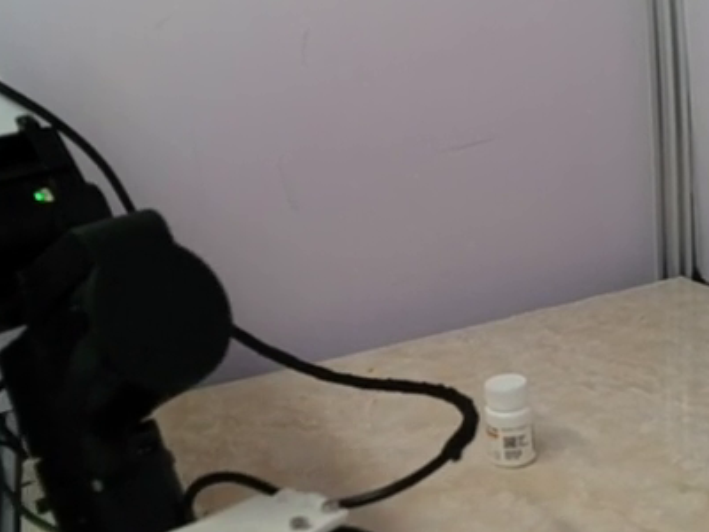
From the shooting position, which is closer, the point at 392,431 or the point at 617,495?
the point at 617,495

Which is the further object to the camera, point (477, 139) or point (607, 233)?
point (607, 233)

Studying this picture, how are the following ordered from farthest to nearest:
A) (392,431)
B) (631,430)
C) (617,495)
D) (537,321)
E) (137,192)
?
1. (537,321)
2. (137,192)
3. (392,431)
4. (631,430)
5. (617,495)

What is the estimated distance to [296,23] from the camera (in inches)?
32.89

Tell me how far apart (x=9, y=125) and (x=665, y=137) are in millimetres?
782

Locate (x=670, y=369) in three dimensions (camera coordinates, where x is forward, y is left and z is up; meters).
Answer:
(0.732, -0.266, -0.088)

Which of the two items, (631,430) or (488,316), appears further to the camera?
(488,316)

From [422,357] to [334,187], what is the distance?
0.188 meters

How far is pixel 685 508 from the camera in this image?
52.4 cm

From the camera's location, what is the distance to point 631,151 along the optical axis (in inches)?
39.04

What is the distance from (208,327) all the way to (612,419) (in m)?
0.423

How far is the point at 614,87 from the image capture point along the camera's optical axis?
965 mm

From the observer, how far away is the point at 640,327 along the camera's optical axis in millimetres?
845

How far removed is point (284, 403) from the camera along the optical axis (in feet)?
2.529

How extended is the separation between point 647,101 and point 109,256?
0.811 meters

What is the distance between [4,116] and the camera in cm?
40.2

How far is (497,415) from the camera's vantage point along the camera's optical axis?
603 mm

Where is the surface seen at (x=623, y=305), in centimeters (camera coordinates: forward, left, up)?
(90.9, -27.7, -4.2)

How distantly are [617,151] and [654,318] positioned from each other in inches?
8.68

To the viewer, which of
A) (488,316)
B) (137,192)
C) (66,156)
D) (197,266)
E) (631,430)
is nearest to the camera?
(197,266)

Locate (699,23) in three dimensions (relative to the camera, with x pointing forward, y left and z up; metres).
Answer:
(0.922, -0.373, 0.264)

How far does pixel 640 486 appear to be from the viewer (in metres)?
0.558

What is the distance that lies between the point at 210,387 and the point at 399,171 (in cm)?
28.3
